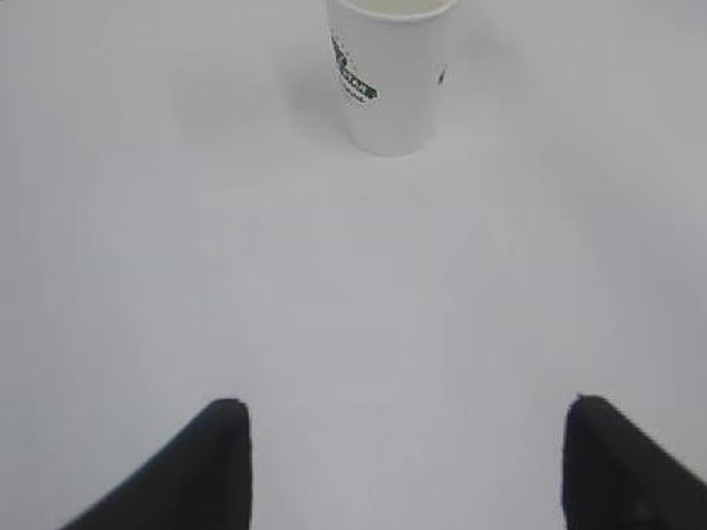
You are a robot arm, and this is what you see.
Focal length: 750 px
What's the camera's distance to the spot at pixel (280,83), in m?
I'd estimate 0.527 metres.
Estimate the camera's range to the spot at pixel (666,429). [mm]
Depth: 363 millimetres.
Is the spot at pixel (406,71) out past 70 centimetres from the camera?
Nope
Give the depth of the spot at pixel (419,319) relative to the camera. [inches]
16.0 inches, roughly.
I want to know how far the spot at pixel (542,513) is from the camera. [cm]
34.1 centimetres or so.
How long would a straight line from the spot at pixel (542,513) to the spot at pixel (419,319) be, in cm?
Roughly 11.7 centimetres in a straight line.
